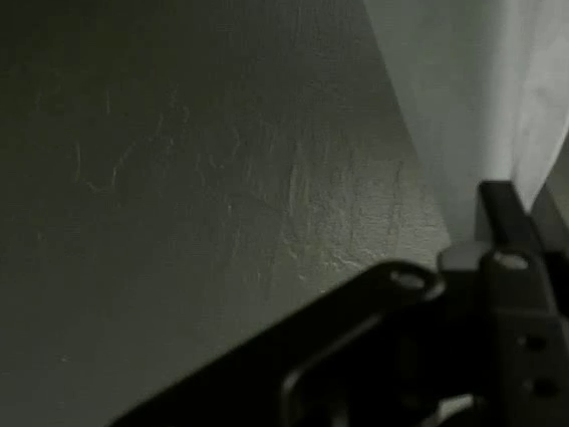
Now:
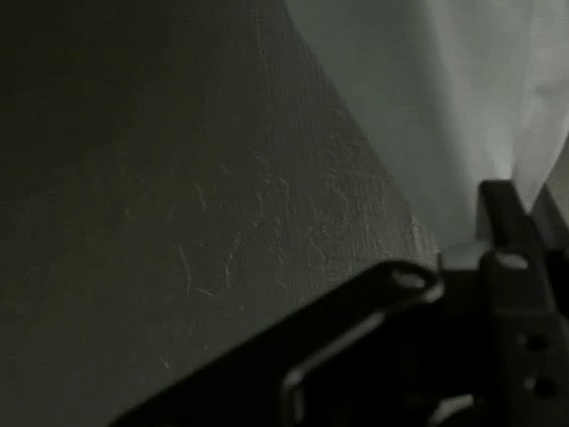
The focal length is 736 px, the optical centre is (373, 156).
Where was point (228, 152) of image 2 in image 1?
[142, 70]
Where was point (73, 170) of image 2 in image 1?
out of view
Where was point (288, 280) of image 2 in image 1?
[167, 194]
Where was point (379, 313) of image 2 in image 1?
on the gripper
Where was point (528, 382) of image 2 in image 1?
on the gripper
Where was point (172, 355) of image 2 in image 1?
[47, 230]
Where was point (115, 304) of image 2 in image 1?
[7, 175]
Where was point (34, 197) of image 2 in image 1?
out of view
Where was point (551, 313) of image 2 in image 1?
on the gripper
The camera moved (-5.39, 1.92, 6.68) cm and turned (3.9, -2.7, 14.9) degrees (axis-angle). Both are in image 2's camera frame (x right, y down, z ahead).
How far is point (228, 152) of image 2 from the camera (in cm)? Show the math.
In image 1: (142, 70)
Lens distortion: small
Without the rotation = (142, 70) rotated by (-3.9, 2.7, -14.9) degrees = (172, 177)
Disparity in x = 172 - 228 = -56 px
Pixels from centre = 172 - 373 = -201 px
Depth = (focal length * move right - pixels from centre * move ahead) / disparity = (736 * (-5.39) - (-201) * 6.68) / (-56) = (-3967.04 - (-1342.68)) / (-56) = -2624.36 / (-56) = 46.9 cm
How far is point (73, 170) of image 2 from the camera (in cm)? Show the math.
In image 1: out of view, so can't triangulate
Depth ~ 43.4 cm
